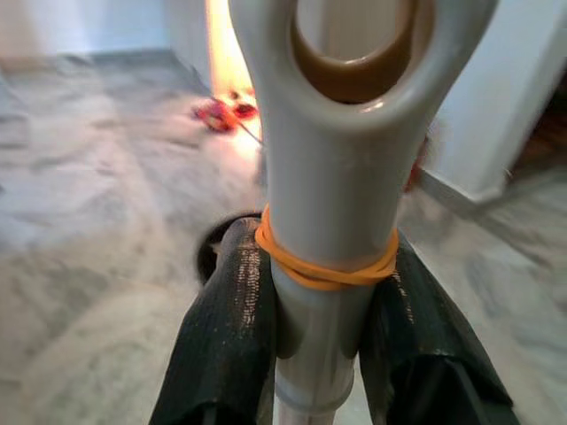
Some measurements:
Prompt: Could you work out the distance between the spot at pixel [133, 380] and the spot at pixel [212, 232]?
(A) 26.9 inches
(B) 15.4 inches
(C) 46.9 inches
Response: B

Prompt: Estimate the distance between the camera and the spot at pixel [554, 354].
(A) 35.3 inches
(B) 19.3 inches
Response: A

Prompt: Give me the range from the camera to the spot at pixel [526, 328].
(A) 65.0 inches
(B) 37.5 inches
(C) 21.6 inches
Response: B

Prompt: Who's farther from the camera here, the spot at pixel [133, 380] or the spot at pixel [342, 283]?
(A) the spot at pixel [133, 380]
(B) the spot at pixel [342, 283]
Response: A

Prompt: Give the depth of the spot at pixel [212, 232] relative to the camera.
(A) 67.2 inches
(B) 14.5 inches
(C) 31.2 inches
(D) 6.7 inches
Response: C

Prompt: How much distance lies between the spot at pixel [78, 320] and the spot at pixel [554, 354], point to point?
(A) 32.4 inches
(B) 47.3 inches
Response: B

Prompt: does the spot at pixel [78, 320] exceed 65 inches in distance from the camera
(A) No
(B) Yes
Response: A

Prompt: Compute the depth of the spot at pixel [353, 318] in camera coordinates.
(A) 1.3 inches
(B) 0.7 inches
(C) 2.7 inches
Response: C

